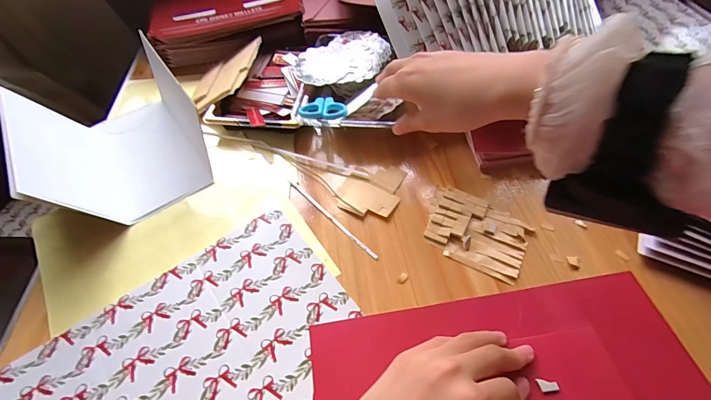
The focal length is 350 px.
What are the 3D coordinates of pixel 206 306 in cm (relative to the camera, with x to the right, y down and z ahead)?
(-11.9, 8.5, 28.0)

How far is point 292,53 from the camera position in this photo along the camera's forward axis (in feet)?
1.525

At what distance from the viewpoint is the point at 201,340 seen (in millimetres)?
263

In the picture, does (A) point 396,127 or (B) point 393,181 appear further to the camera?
(B) point 393,181

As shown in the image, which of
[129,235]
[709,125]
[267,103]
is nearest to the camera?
[709,125]

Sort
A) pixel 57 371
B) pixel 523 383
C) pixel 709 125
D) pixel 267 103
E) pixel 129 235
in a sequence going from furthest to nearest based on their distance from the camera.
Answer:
pixel 267 103
pixel 129 235
pixel 57 371
pixel 523 383
pixel 709 125

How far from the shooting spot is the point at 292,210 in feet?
1.093

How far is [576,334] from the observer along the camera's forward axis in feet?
0.801

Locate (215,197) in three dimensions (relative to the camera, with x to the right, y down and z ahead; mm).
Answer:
(-140, -2, 349)

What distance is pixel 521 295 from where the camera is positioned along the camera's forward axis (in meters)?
0.272

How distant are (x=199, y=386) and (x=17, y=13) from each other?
760 mm

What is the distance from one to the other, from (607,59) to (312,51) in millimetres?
333

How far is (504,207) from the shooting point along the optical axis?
0.326 meters

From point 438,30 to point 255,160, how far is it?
0.743ft

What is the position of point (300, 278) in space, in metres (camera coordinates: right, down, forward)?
(-0.046, 0.065, 0.290)

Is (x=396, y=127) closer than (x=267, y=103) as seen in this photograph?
Yes

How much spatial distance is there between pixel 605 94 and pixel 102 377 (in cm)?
35.8

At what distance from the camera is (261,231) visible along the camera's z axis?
0.320m

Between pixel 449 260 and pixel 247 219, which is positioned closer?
pixel 449 260

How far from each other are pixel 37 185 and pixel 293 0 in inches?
16.25

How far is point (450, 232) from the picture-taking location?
306mm

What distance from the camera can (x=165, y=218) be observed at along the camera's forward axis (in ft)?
1.101
